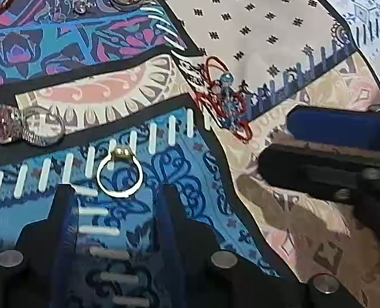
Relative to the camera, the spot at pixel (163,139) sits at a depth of 15.3 cm.
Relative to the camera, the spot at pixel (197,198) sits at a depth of 14.6 cm.
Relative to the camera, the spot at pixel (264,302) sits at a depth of 7.1 cm.
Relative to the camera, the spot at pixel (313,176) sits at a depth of 12.4 cm.
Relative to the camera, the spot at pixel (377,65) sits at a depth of 21.0 cm.
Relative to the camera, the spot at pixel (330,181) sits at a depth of 11.9 cm.
